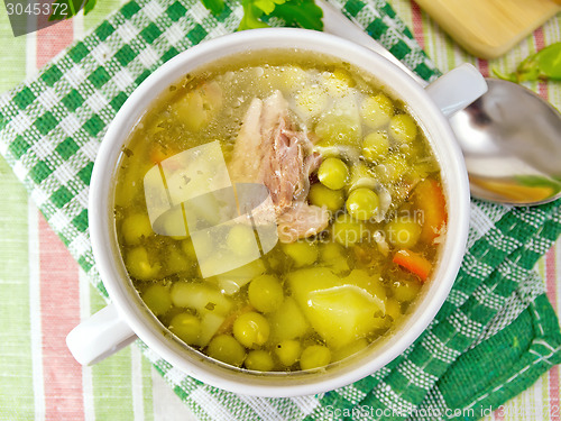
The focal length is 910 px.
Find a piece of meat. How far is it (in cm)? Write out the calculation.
Location: (278, 167)
Edges: (255, 99), (302, 237)
Size in pixels = sqrt((302 - 255)^2 + (237 - 99)^2) = 146 px
True size: about 4.7 cm
Distance = focal length * true size / size in pixels = 910 * 4.7 / 146 = 29.3 cm
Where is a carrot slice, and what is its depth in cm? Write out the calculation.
Location: (431, 209)
Edges: (428, 179), (433, 241)
Size in pixels = sqrt((433 - 428)^2 + (241 - 179)^2) = 62 px
True size: about 2.0 cm
Distance = focal length * true size / size in pixels = 910 * 2.0 / 62 = 29.4 cm
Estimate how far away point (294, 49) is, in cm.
29.2
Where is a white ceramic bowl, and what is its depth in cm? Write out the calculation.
Location: (155, 332)
Edges: (67, 342), (481, 93)
Size in pixels = sqrt((481 - 67)^2 + (342 - 93)^2) = 483 px
True size: about 15.0 cm
Distance = focal length * true size / size in pixels = 910 * 15.0 / 483 = 28.3 cm
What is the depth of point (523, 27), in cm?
34.9
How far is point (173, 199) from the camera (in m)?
0.291
